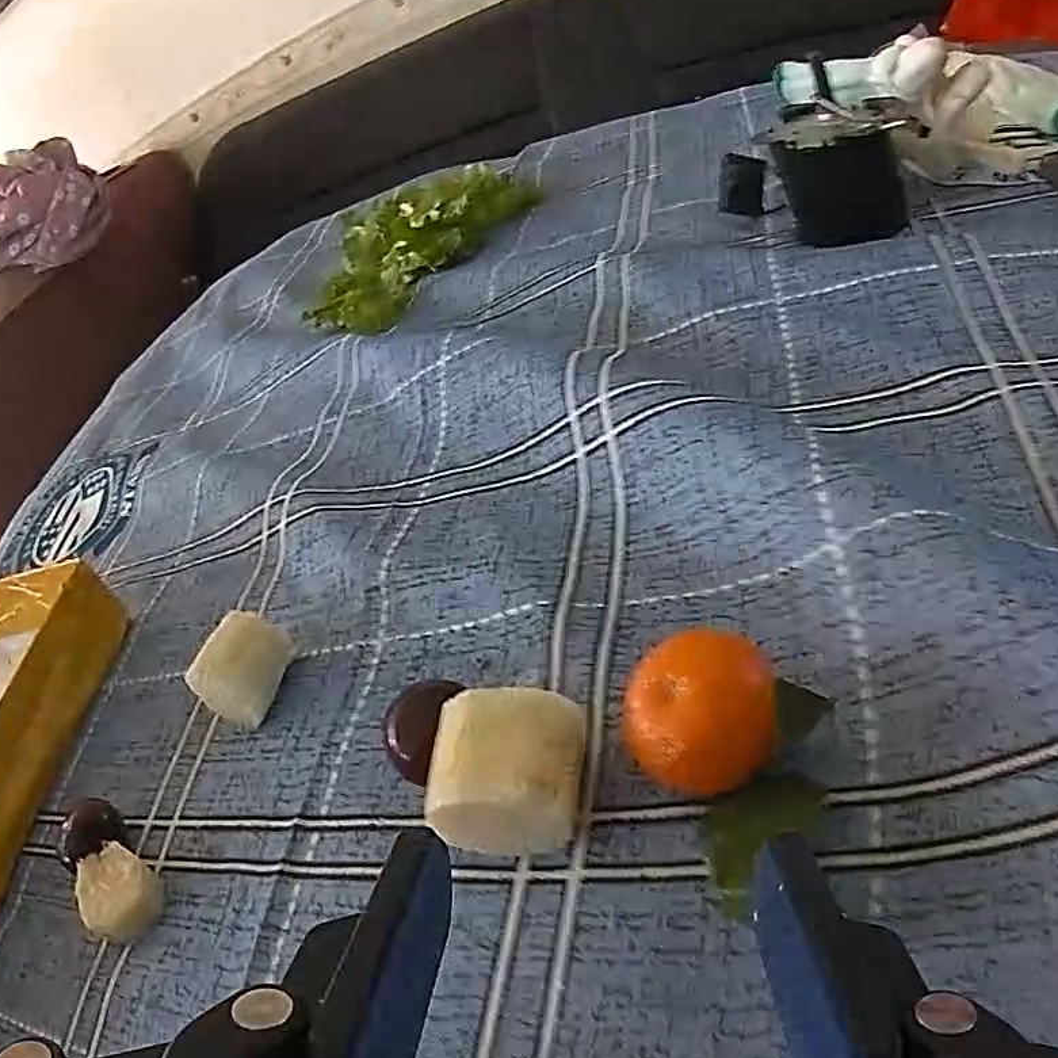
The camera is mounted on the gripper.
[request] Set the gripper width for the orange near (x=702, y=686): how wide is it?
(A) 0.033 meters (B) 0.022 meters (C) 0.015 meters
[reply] (A)
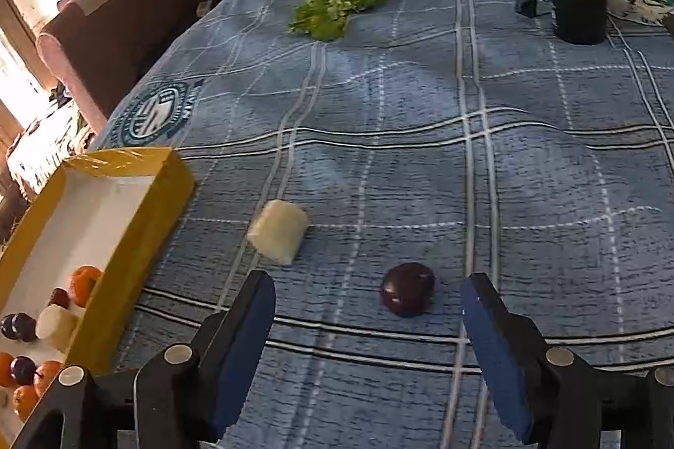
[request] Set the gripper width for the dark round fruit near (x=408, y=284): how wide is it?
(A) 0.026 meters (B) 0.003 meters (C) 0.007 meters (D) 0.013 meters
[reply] (A)
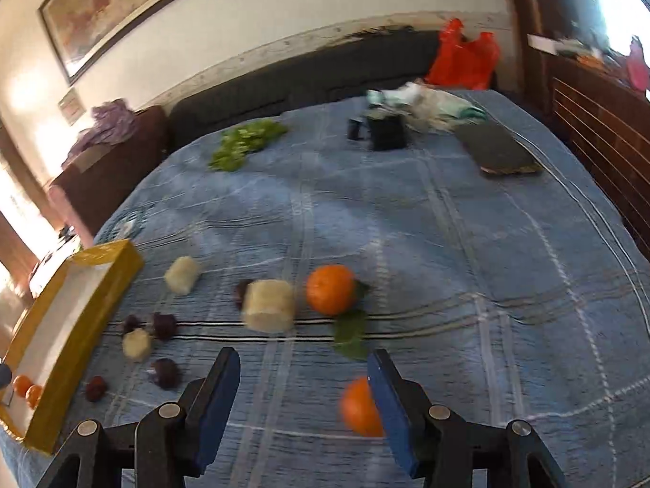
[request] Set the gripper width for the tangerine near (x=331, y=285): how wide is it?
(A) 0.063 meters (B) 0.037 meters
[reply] (B)
